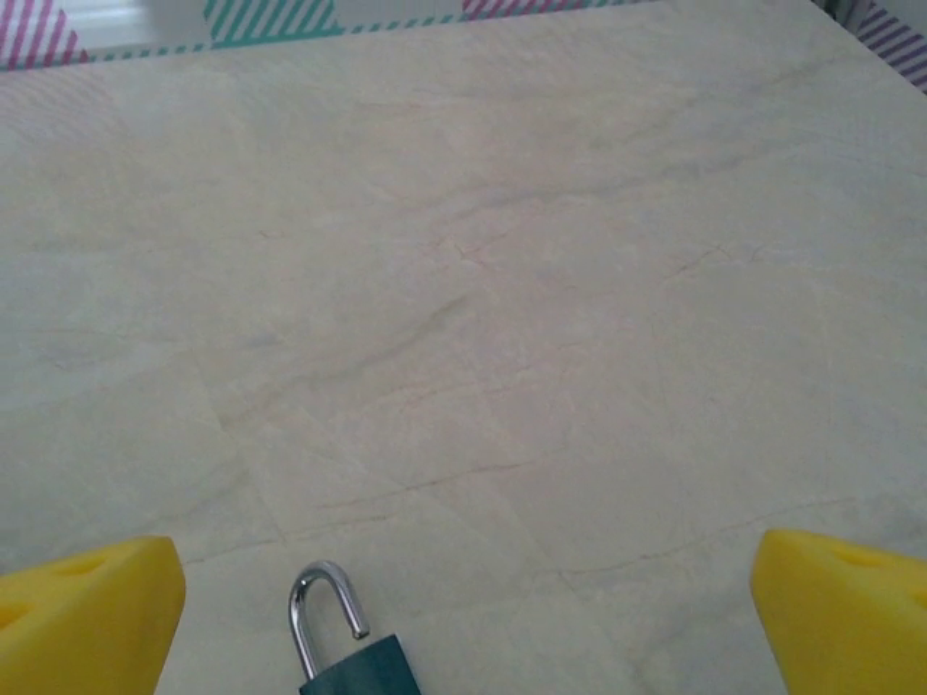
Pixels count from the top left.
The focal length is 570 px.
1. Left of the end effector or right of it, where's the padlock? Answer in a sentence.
To reach the padlock, the hand has to go left.
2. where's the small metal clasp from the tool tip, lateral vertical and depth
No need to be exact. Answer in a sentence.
Relative to the gripper's fingertips, the small metal clasp is positioned 0.03 meters to the left, 0.04 meters down and 0.03 meters forward.
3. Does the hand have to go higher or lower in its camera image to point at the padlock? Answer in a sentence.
In my own camera frame, to point at the padlock I have to go down.
